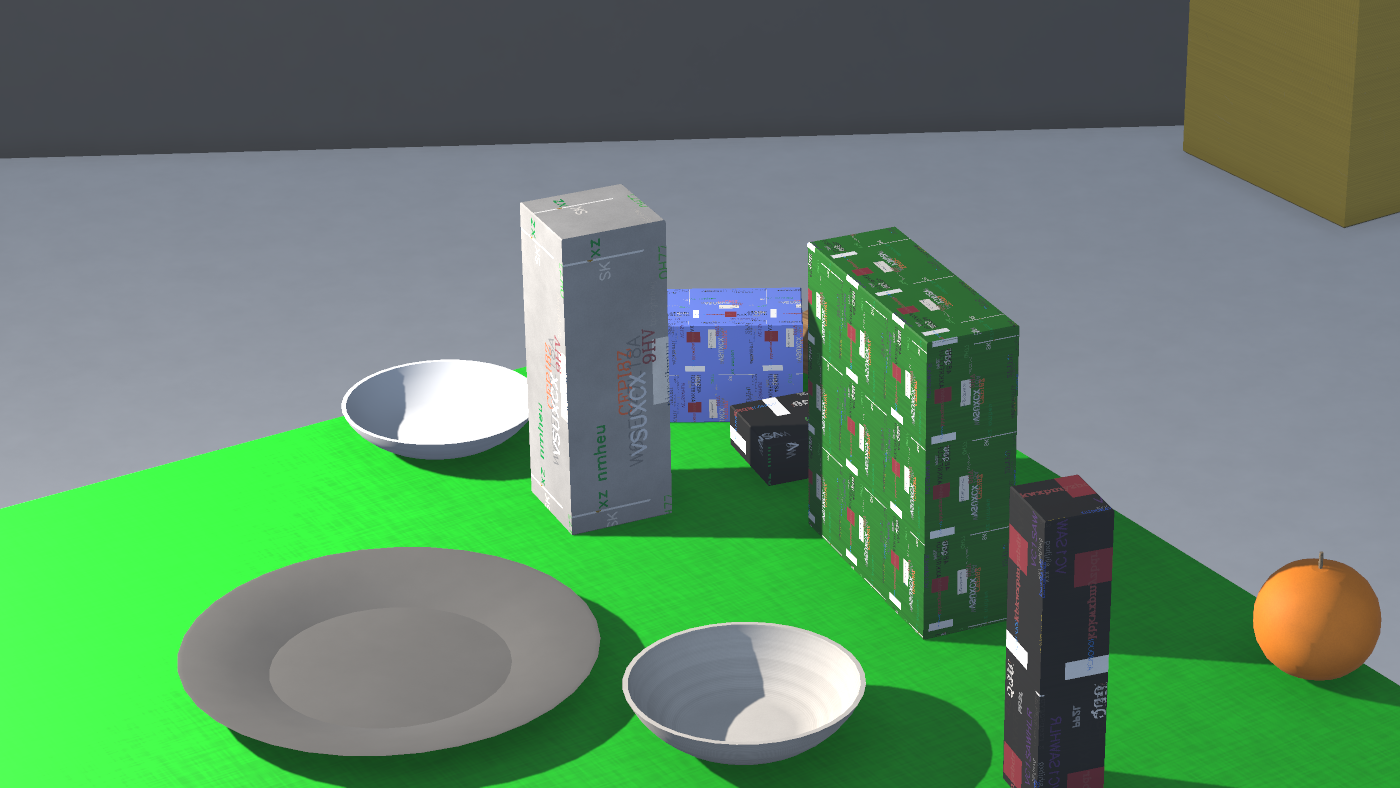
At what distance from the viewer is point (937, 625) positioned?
209.7cm

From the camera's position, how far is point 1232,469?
4266mm

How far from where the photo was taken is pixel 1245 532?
4.12 meters

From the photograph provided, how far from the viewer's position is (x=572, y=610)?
82.88 inches

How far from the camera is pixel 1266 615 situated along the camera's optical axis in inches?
79.80

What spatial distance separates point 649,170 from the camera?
17.009 ft

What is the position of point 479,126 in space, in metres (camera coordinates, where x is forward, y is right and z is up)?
(5.276, -0.334, 0.405)

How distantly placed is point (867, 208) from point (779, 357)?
8.870 feet

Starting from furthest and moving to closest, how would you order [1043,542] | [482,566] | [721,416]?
1. [721,416]
2. [482,566]
3. [1043,542]

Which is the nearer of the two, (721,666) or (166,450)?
(721,666)

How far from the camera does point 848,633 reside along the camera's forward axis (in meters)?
2.11

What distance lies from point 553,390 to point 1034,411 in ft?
7.46

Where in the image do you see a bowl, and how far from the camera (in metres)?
[744,690], 2.037 metres

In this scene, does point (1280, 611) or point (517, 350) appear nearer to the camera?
point (1280, 611)

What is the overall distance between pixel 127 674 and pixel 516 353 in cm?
254.0

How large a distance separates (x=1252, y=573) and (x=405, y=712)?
2.16 meters

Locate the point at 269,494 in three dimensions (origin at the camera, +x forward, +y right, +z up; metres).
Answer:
(2.286, -0.282, -0.066)

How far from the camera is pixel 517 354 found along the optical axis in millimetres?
4602
